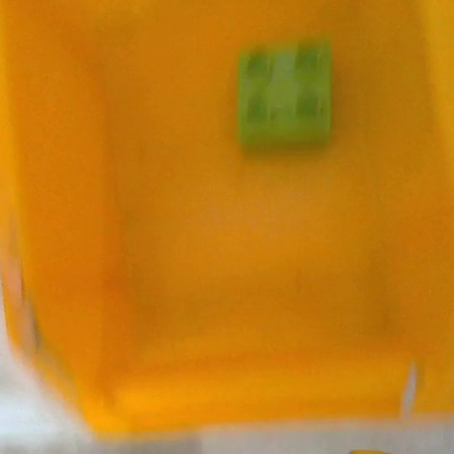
Q: Which thirds line could the orange container located at (67, 218) reach without crossing the centre of the frame: left or right?
A: left
Q: If one sentence says the orange container located at (67, 218) is not left of centre and another says the orange container located at (67, 218) is not right of centre, which sentence is wrong, the second or the first?
A: the first
